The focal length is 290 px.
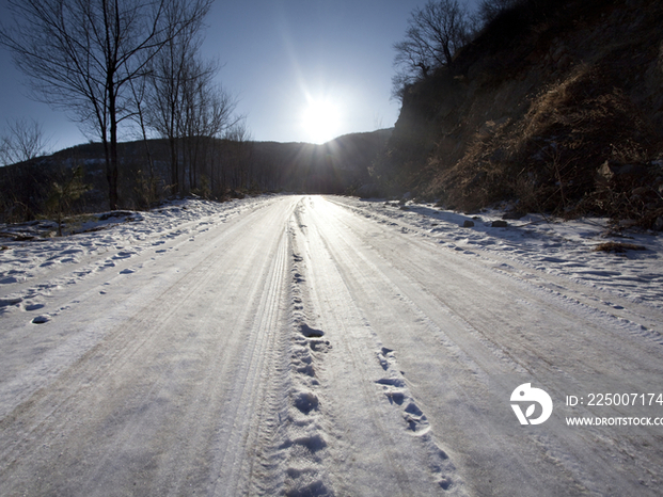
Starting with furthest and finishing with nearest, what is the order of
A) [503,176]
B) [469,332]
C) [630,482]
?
[503,176]
[469,332]
[630,482]

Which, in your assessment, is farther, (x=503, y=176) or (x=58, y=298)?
(x=503, y=176)

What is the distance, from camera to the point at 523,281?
118 inches

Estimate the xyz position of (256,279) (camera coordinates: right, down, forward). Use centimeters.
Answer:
(-81, 34, 308)

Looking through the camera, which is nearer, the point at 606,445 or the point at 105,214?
the point at 606,445

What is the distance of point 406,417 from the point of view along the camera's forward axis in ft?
4.34

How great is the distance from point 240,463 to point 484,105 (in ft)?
53.7

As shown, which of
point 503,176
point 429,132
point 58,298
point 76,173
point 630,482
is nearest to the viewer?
point 630,482

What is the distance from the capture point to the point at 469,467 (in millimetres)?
1091

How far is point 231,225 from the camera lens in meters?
6.71

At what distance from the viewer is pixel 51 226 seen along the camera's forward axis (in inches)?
243

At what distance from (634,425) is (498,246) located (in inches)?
135

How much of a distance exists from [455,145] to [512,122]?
3897mm

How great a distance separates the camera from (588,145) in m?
6.55

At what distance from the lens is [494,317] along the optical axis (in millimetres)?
2270

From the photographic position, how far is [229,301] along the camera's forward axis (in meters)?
2.53

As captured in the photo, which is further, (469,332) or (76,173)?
(76,173)

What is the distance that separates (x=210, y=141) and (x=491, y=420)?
95.8 feet

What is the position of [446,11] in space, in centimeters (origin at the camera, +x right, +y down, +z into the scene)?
(746, -1548, 1923)

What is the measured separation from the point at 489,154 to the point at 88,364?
10.8 metres

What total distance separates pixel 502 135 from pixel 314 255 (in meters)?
9.27

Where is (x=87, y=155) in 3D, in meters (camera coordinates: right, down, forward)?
(-58.41, -22.27, 66.85)

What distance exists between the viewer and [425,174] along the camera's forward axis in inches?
584
